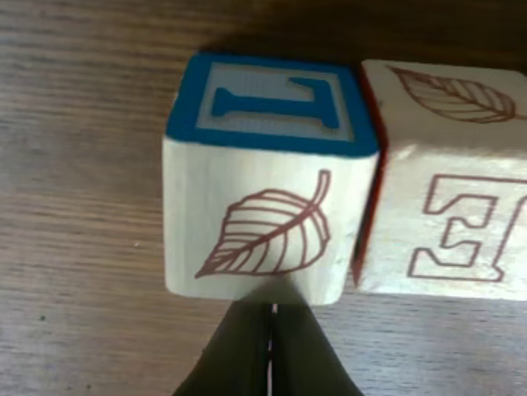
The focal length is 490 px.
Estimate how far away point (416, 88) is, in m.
0.081
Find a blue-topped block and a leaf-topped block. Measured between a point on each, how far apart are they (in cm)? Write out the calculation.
Blue-topped block: pixel (258, 103), depth ≈ 7.6 cm
Leaf-topped block: pixel (490, 163), depth ≈ 6.7 cm
Difference in the image plane ≈ 3.3 cm
Depth difference = 7.6 - 6.7 = 0.9 cm
Total distance = √(difference in the image plane² + depth difference²) = √(3.3² + 0.9²) = 3.4 cm
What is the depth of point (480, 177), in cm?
6.8
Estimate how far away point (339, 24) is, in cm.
8.9
